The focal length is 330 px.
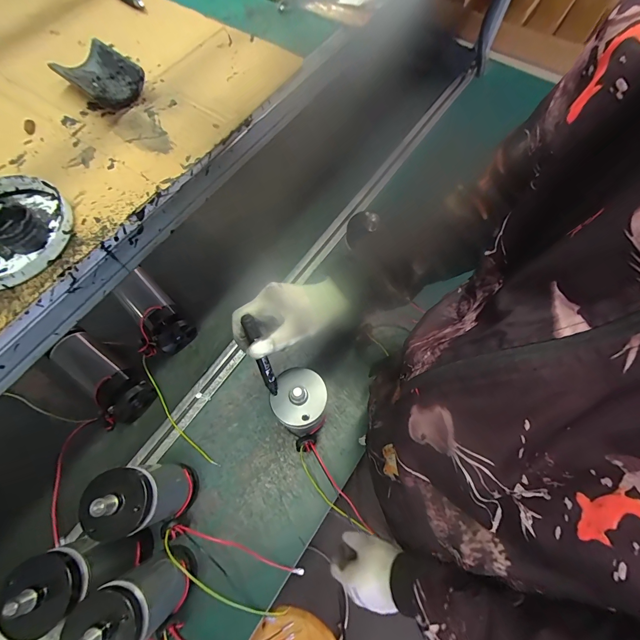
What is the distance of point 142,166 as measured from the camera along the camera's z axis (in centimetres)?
35.6

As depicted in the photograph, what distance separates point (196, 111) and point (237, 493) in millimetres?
596

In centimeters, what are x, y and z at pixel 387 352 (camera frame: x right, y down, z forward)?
(14.1, 6.9, 70.0)

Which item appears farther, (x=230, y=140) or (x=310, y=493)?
(x=310, y=493)

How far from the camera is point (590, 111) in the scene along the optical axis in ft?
0.603

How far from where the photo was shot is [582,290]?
0.658ft

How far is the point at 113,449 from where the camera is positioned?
645 mm

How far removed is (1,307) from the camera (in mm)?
289

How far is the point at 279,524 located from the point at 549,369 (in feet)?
1.779

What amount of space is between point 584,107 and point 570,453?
190 mm

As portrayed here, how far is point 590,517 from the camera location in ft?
0.580

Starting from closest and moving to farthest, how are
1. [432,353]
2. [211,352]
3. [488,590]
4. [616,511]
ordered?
1. [616,511]
2. [432,353]
3. [488,590]
4. [211,352]

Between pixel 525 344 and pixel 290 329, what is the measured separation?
0.228m

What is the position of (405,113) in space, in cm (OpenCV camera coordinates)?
(31.2, -75.6, 122.9)

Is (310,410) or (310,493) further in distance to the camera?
(310,493)

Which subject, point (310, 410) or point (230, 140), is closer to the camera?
point (230, 140)

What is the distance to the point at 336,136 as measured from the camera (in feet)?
3.549

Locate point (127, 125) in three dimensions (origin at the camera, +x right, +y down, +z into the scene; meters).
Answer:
(-0.223, -0.225, 0.387)

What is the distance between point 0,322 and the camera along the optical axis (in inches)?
11.15

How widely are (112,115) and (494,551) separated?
1.939 feet

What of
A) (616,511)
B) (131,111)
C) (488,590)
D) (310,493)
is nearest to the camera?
(616,511)

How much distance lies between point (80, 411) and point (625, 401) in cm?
84.5

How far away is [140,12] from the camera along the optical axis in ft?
1.745
